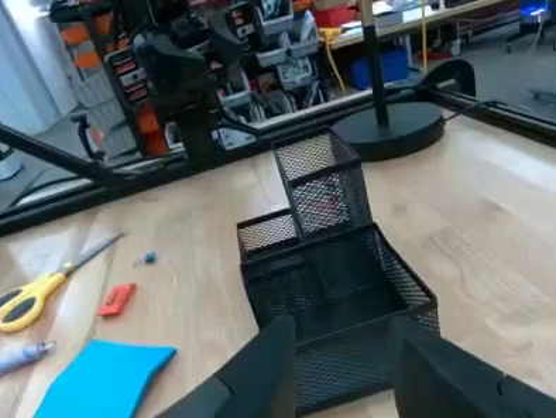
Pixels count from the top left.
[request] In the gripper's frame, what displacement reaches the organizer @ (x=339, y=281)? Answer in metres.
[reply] right 0.022 metres / down 0.083 metres / forward 0.220 metres
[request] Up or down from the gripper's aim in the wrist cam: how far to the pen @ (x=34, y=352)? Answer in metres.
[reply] down 0.153 metres
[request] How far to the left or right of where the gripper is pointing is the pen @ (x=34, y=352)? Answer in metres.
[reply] left 0.230 metres
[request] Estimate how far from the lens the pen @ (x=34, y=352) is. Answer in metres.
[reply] roughly 0.379 metres
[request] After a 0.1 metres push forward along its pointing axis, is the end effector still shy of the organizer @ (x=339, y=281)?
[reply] yep
